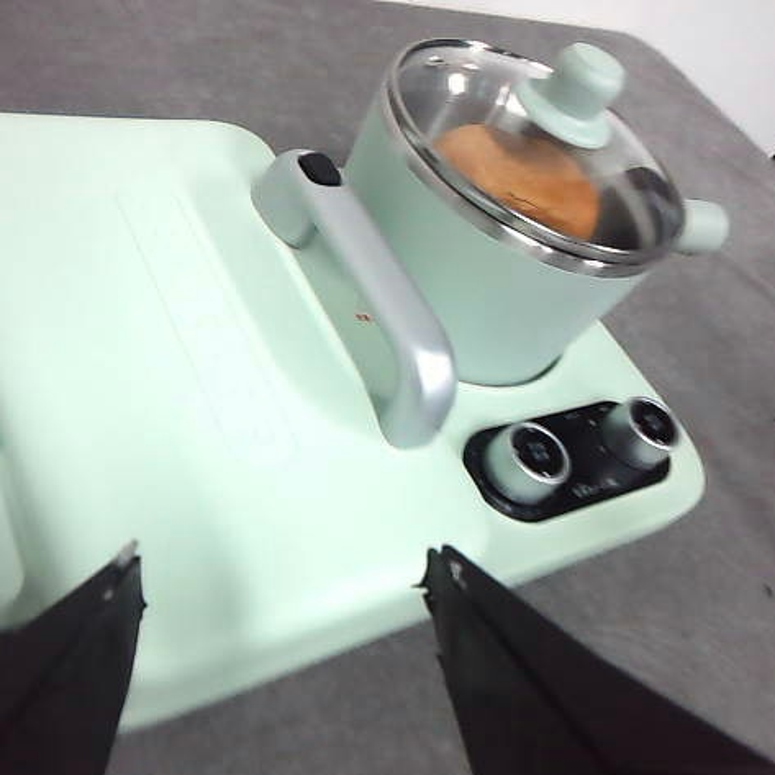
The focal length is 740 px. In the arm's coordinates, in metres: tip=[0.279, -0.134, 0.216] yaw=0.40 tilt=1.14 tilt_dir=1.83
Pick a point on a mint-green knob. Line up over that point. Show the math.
Mint-green knob: pixel (567, 102)
Spot straight below the gripper: below the image
Offset right in the image ~ 0.127 m
Offset up in the image ~ 0.254 m
Image right, in the arm's axes = (cos(yaw), sin(yaw)) = (cos(0.40), sin(0.40)) = (0.921, 0.389)
Image up, in the arm's axes = (-sin(yaw), cos(yaw)) = (-0.389, 0.921)
Move = offset right * image right + offset up * image up = 0.127 * (0.921, 0.389) + 0.254 * (-0.389, 0.921) = (0.018, 0.283) m
Target = tip + move = (0.279, -0.134) + (0.018, 0.283) = (0.297, 0.149) m
Length of the move = sqrt(0.018**2 + 0.283**2) = 0.284 m
Lined up to begin with (within 0.02 m)? 0.284 >= 0.02, so no
